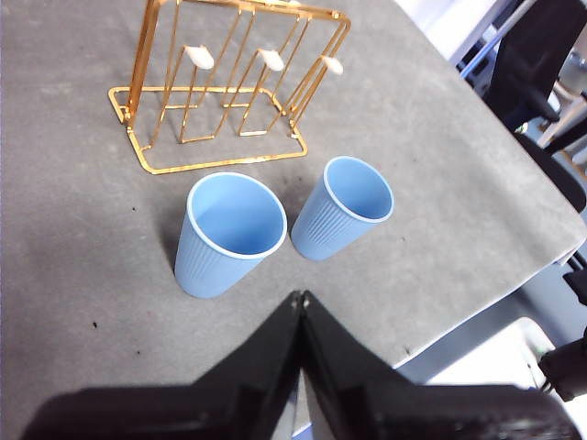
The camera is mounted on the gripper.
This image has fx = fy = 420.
For alignment with the cup near column 235, row 224, the direction of travel is left.
The approach depth from the fingertips to the cup near column 235, row 224 is about 0.256 meters.
